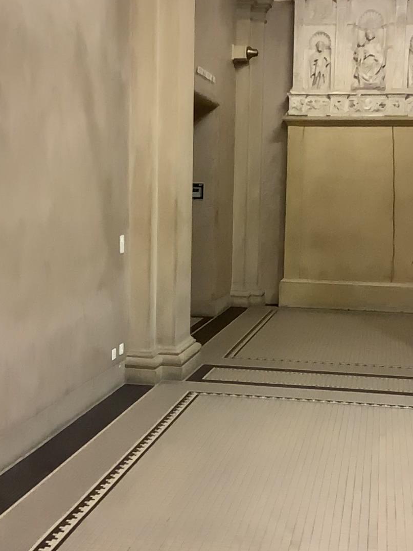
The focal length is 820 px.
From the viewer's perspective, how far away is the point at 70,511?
4.08m

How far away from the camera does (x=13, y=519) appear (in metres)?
3.97

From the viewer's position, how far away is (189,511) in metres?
4.09

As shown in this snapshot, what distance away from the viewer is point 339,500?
4226 millimetres
